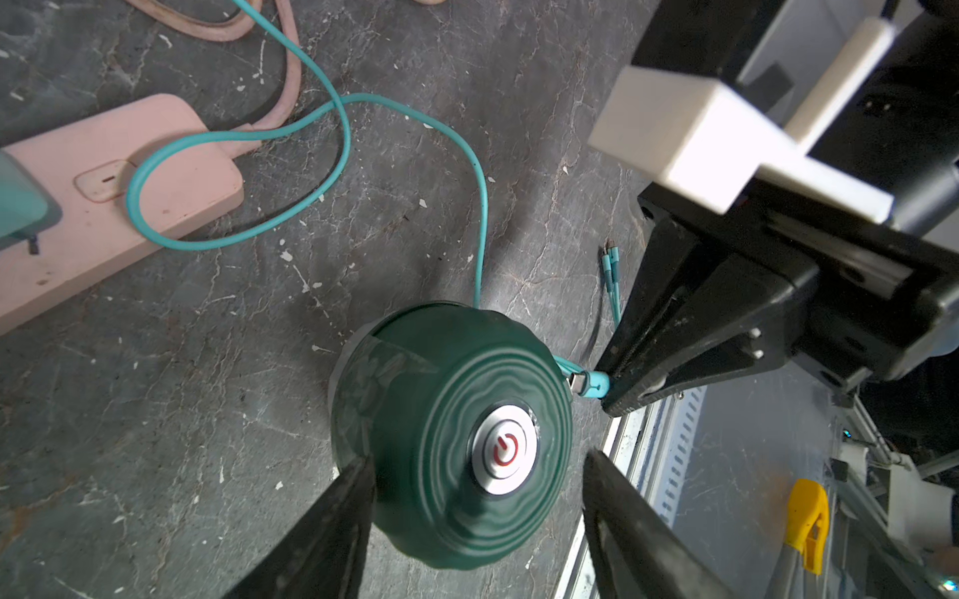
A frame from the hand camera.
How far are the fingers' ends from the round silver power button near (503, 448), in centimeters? 1.2 centimeters.
